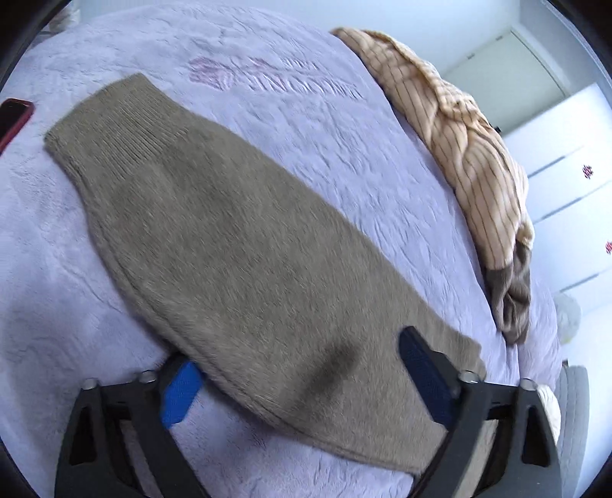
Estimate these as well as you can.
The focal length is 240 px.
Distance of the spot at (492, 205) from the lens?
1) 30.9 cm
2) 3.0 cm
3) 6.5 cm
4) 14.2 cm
1
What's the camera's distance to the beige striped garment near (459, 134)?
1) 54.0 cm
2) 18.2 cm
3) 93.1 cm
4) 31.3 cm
4
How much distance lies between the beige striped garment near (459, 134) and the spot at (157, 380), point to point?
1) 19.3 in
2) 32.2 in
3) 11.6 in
1
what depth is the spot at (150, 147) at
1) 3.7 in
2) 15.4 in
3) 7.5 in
1
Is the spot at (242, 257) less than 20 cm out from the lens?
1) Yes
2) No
1
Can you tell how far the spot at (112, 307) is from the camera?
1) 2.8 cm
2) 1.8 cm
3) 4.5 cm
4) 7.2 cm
4
